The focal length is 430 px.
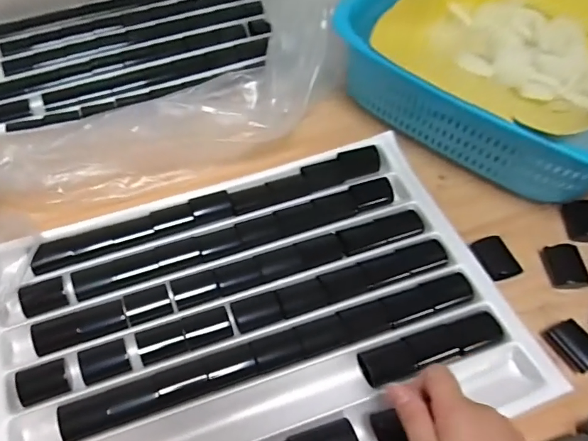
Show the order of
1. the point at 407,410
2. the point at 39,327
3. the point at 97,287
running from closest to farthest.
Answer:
the point at 407,410 → the point at 39,327 → the point at 97,287

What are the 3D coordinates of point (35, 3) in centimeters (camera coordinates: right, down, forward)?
(-37.8, -31.4, 60.9)

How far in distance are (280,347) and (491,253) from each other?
259mm

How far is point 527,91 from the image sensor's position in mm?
578

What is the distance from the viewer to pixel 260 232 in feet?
1.580

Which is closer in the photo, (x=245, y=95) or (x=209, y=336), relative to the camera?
(x=209, y=336)

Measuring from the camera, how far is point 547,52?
0.608m

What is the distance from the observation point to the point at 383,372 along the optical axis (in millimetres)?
401

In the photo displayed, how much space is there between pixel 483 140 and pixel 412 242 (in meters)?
0.135

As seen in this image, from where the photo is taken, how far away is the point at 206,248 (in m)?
0.460

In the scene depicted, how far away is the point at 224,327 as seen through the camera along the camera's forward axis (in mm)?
412

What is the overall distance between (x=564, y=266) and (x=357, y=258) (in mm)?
218

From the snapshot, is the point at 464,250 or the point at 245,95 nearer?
the point at 464,250

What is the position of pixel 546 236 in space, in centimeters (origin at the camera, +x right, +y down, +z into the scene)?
(27.1, 2.3, 53.1)

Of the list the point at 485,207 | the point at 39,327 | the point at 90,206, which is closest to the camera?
the point at 39,327

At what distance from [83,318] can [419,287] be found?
1.142 ft

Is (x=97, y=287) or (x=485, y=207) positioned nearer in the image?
(x=97, y=287)

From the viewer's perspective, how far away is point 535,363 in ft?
1.410

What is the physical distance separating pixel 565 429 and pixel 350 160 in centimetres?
34.5

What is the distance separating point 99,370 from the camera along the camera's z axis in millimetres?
369

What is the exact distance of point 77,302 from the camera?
0.410 m

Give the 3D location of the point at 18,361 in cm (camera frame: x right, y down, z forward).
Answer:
(-27.3, 13.9, 37.1)

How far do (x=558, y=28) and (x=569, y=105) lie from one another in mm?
117
